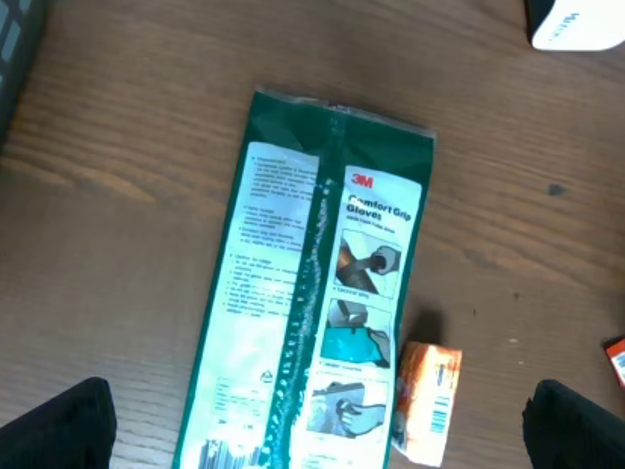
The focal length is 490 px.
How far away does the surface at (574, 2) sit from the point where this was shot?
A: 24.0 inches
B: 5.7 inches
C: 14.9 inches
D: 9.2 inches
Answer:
C
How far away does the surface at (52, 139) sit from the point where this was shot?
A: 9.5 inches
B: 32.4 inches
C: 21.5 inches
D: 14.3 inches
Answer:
D
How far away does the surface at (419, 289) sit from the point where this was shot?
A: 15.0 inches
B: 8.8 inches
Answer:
A
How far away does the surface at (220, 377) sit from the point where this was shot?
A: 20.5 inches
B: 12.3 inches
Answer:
B
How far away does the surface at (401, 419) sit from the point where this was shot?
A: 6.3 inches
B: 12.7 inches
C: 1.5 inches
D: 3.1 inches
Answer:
B
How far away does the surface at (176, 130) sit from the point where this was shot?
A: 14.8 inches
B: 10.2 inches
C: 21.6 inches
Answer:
A
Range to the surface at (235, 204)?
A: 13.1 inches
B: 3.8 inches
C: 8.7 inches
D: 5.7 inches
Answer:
A
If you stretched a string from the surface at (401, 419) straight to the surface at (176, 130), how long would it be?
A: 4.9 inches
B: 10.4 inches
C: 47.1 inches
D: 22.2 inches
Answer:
B
